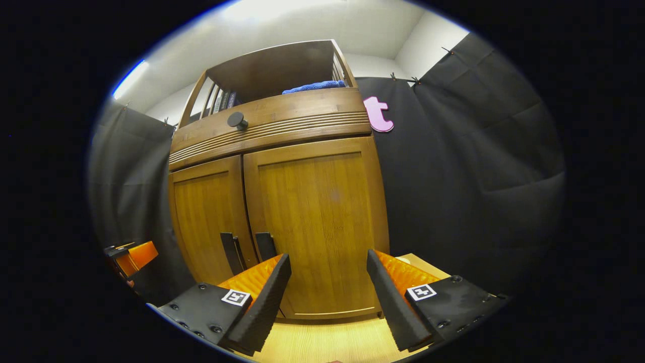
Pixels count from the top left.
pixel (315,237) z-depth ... 30 cm.
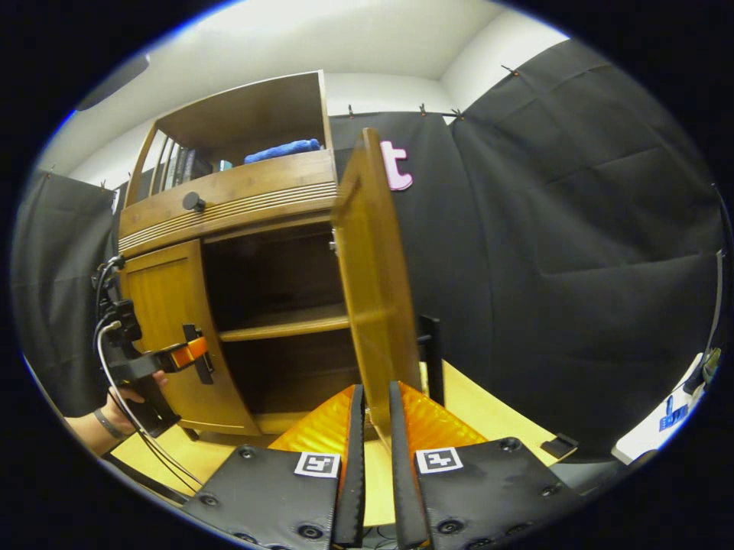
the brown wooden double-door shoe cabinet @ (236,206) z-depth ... 42 cm.
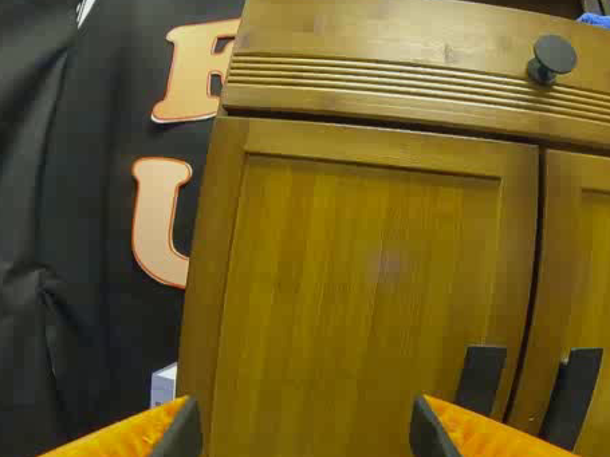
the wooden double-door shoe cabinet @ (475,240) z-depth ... 30 cm.
